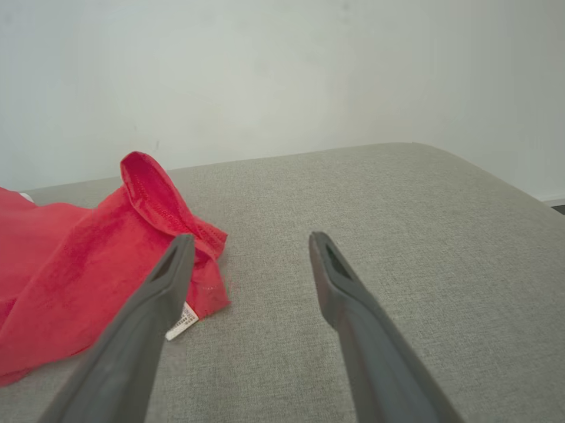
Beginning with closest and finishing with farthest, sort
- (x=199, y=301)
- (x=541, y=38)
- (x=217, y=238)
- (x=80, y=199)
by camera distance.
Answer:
(x=199, y=301) → (x=217, y=238) → (x=80, y=199) → (x=541, y=38)

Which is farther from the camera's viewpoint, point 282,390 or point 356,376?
point 282,390

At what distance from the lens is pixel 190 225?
0.698ft

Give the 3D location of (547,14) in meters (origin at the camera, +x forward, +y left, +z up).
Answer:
(0.581, -0.506, 0.376)

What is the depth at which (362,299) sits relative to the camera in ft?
0.26

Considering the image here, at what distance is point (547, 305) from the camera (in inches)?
7.89

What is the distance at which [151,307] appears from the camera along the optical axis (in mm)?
74

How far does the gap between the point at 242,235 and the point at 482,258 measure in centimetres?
20.3

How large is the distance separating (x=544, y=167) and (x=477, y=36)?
39.1cm

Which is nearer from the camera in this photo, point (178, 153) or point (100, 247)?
point (100, 247)

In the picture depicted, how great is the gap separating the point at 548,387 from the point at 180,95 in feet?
2.01

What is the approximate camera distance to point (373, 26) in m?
0.55

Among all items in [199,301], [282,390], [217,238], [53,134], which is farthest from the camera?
[53,134]

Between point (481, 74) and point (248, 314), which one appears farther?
point (481, 74)

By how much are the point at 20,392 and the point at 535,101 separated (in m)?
0.94

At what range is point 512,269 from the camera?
9.01 inches

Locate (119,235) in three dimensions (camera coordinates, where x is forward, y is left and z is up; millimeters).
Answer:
(209, 123, -18)

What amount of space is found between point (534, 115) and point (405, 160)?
0.48 m

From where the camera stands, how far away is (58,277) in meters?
0.18

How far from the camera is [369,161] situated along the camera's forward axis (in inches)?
16.49

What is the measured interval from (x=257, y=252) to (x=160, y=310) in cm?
17.3

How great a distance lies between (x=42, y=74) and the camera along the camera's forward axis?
0.50m

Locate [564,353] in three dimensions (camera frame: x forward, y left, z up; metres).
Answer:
(0.172, -0.171, -0.086)
